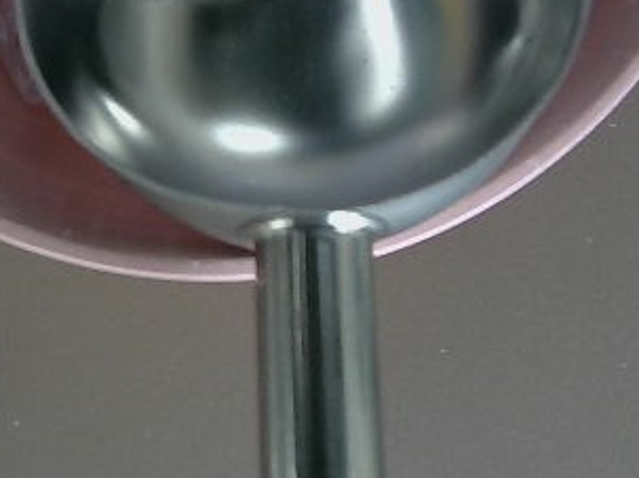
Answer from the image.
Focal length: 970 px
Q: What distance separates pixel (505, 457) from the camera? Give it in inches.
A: Looks like 11 inches.
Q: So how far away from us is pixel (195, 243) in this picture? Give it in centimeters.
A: 18 centimeters from the camera.
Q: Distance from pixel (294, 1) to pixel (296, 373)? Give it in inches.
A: My estimate is 2 inches.
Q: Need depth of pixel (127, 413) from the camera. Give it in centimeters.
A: It's about 27 centimeters away.
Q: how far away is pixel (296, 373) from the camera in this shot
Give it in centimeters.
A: It's 12 centimeters away.
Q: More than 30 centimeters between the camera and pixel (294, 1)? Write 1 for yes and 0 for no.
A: 0
